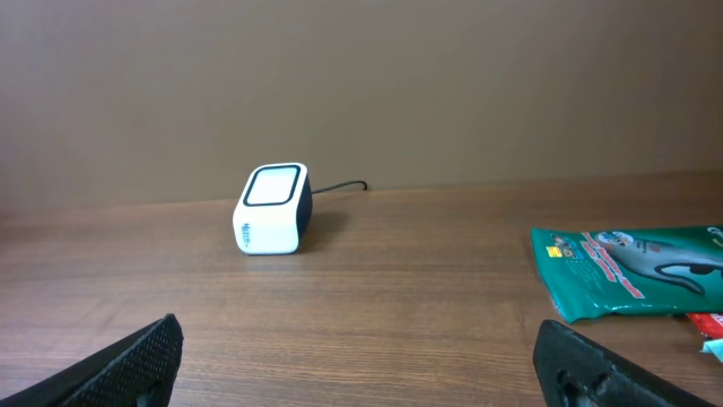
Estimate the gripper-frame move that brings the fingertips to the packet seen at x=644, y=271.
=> It's 27.7cm right, 13.7cm down and 22.4cm forward.
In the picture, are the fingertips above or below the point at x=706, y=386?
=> In the picture, the fingertips are above the point at x=706, y=386.
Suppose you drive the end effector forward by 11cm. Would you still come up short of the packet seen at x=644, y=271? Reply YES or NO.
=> YES.
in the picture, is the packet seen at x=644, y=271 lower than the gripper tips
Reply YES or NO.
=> NO.
